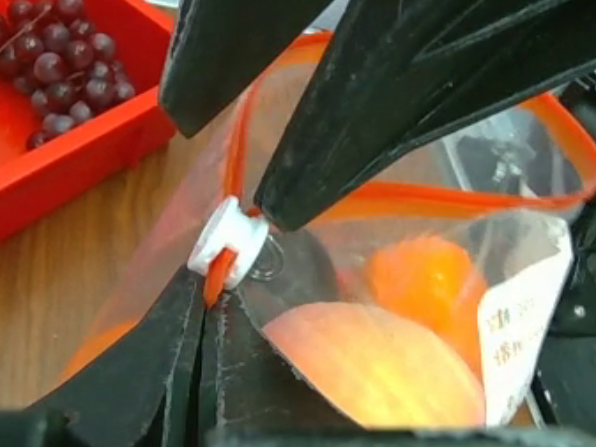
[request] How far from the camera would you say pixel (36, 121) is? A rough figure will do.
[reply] It's about 18 inches away.
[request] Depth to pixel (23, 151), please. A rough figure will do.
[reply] 18 inches from the camera.
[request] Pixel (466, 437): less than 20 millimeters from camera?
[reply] No
